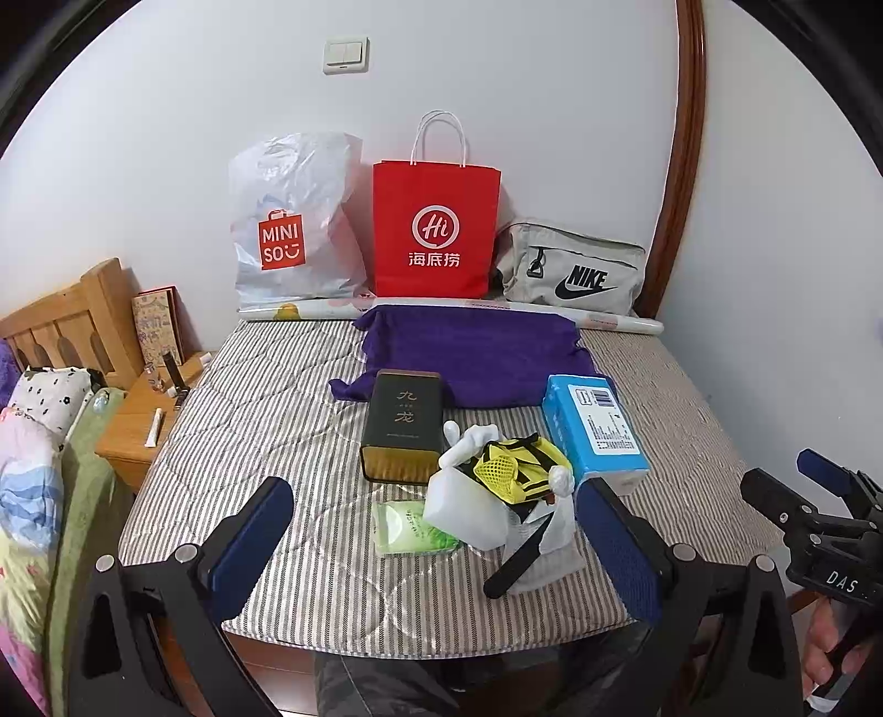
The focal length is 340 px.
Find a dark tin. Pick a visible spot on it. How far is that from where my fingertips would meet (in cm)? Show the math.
Where the fingertips would meet: pixel (435, 471), depth ≈ 13.1 cm
Dark tin: pixel (403, 425), depth ≈ 33.4 cm
Ahead = object depth - fingertip depth = 33.4 - 13.1 = 20.3 cm
Right of the fingertips ≈ -3.2 cm
Down from the fingertips ≈ 0.7 cm
Total distance = √(ahead² + right² + down²) = √(20.3² + (-3.2)² + 0.7²) = 20.6 cm
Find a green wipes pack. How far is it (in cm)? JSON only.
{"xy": [411, 530], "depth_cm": 28.3}
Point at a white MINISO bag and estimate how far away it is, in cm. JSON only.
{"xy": [293, 232], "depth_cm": 49.5}
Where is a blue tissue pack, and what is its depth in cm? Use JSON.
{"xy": [594, 431], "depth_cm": 34.8}
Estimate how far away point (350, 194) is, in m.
0.519
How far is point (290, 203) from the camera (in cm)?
47.4
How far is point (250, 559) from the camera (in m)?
0.073
